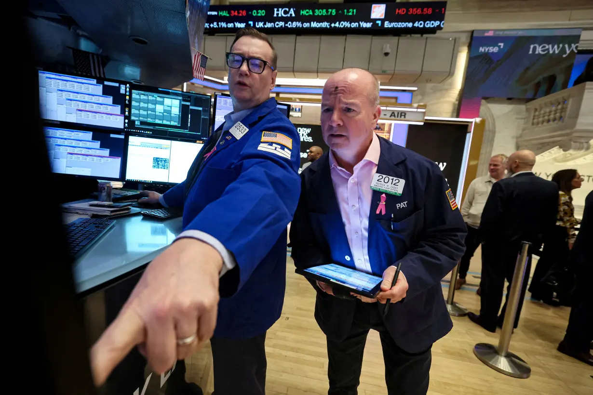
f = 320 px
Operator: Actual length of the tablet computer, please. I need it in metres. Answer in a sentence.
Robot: From one end to the other, the tablet computer is roughly 0.26 m.
